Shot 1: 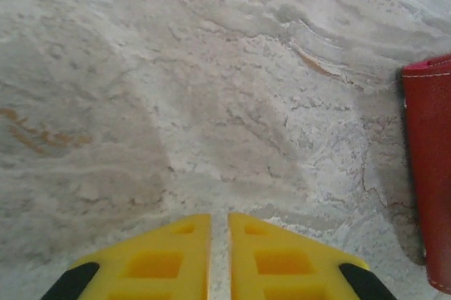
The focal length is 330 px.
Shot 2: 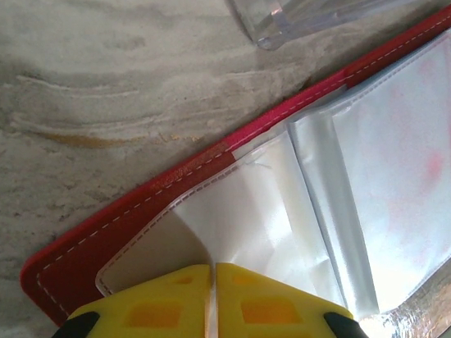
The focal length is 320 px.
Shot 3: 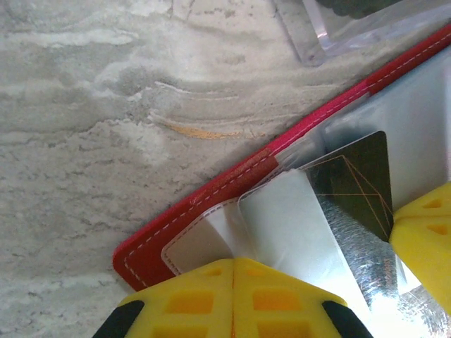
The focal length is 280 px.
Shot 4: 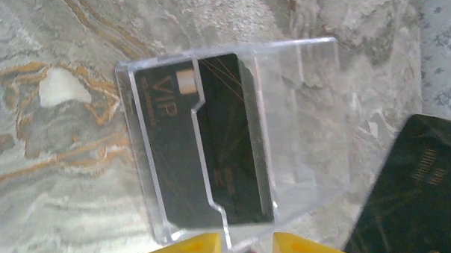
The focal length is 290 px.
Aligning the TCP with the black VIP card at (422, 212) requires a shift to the right.
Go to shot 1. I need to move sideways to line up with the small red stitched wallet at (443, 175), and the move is 9.5 cm right.
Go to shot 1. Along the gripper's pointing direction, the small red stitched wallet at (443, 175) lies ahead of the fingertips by 4.3 cm.
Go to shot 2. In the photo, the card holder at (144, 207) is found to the left of the gripper.
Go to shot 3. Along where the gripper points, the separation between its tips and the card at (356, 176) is 1.4 cm.
